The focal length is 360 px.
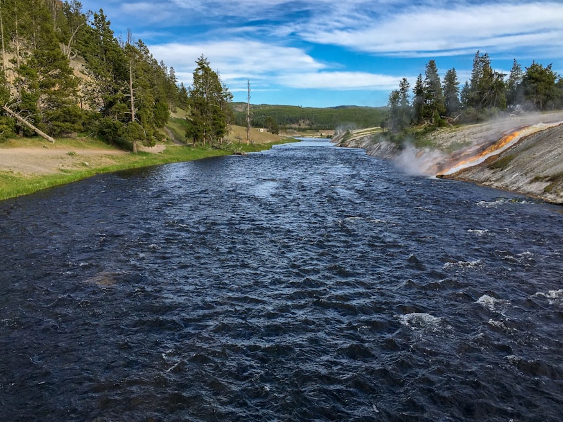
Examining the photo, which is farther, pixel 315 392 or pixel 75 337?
pixel 75 337

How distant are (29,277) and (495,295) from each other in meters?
20.9

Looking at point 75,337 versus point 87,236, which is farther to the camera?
point 87,236

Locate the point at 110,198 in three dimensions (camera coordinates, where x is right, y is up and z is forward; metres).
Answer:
(-16.54, 1.25, 34.54)

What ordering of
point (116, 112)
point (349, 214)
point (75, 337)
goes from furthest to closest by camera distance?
point (116, 112)
point (349, 214)
point (75, 337)

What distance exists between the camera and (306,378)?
1061 cm

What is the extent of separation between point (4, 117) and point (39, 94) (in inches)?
348

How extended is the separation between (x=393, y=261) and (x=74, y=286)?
1565cm

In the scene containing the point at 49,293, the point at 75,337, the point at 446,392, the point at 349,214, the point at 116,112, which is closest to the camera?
the point at 446,392

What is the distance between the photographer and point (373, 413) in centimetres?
934

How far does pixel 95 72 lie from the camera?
2592 inches

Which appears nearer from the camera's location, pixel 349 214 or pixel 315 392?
pixel 315 392

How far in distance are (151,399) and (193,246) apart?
41.6ft

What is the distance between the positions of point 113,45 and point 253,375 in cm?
7234

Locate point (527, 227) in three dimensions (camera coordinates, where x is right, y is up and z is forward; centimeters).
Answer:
(1716, -111, 2479)

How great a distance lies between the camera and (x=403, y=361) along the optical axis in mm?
11291

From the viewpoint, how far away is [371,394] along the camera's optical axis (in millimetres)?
10006

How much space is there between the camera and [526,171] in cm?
3931

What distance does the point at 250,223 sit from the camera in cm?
2734

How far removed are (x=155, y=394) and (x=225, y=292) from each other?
633cm

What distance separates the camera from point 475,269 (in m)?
18.2

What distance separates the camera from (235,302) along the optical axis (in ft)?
49.6

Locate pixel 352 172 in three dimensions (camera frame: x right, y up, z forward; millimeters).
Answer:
(11784, 6405, 58810)
